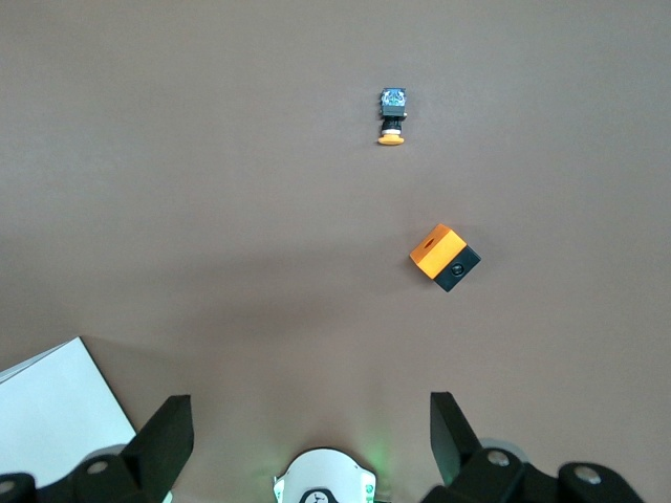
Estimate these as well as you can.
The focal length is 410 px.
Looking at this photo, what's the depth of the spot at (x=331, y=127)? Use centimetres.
62.3 centimetres
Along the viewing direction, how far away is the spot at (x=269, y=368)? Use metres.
0.703 metres
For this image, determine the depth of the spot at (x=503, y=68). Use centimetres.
60.0 centimetres
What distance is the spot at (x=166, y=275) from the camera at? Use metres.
0.674 metres
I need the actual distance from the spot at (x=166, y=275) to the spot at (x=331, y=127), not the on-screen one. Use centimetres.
36.4 centimetres
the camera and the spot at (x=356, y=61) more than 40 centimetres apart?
yes
